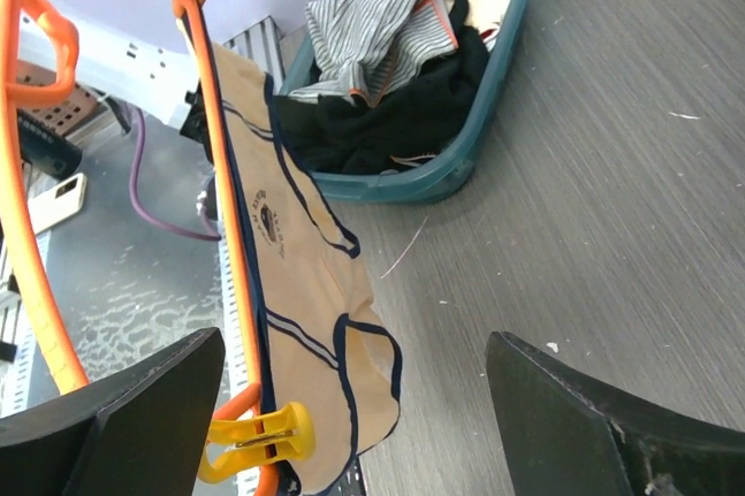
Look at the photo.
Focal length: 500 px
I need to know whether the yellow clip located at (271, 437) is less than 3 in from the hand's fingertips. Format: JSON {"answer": true}
